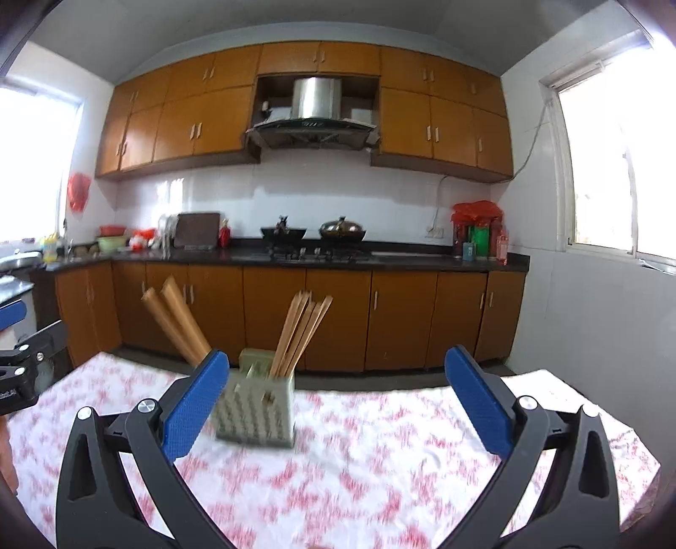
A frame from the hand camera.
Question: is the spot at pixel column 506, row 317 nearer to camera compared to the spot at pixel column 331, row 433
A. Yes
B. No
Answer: B

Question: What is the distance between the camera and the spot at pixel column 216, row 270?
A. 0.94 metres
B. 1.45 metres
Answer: B

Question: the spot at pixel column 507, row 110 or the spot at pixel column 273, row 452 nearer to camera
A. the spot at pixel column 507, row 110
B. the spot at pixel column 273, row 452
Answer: B

